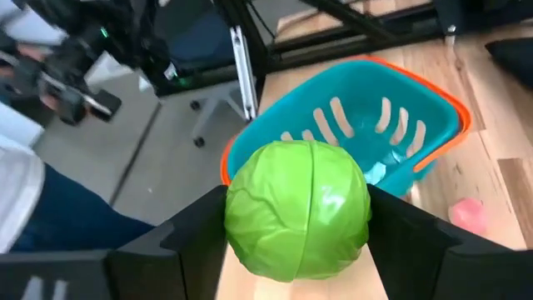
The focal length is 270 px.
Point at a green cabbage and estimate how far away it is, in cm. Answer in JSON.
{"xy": [297, 207], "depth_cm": 8.2}
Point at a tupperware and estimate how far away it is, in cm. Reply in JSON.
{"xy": [433, 99], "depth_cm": 26.1}
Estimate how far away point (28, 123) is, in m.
2.98
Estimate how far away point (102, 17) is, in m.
0.47
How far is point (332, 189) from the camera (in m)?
0.08
